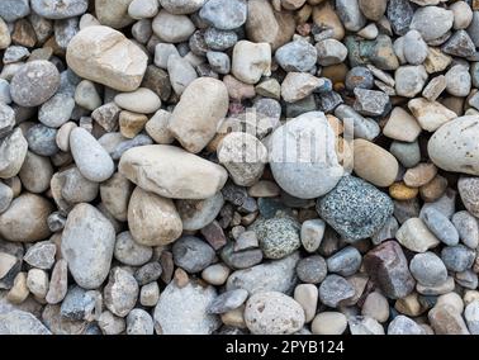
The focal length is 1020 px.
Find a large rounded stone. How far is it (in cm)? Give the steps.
Location: (171, 171)
Edges: (119, 161), (224, 183)
Apparent span = sqrt((224 - 119)^2 + (183 - 161)^2) = 107 px
True span ≈ 9.8 cm
Depth = focal length * true span / apparent span = 1020 * 9.8 / 107 = 93.4 cm
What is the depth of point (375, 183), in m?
0.982
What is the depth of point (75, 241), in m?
0.955
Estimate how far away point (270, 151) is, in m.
0.962
